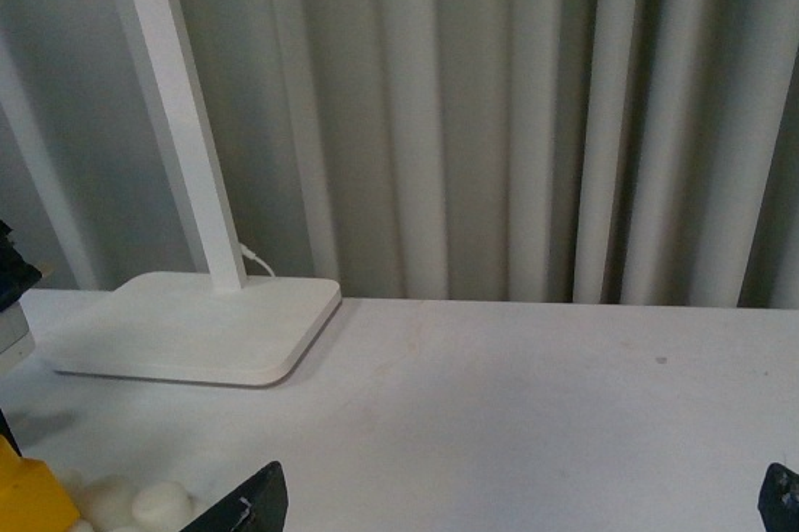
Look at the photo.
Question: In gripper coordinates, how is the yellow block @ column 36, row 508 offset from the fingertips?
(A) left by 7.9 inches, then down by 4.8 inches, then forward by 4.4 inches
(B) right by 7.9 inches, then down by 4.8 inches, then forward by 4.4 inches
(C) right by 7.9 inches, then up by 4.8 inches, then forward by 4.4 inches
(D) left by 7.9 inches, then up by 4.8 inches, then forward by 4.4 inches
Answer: A

